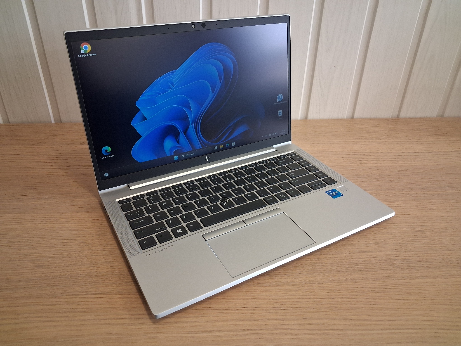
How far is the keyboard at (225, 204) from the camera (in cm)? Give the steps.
Opposite edges: (130, 225), (310, 163)
Physical span ≈ 26.3 cm
Span in the image = √((310 − 130)² + (225 − 163)²) = 190 px
Focal length ≈ 360 px
Distance = focal length × physical span ÷ span in the image = 360 × 26.3 ÷ 190 = 49.8 cm
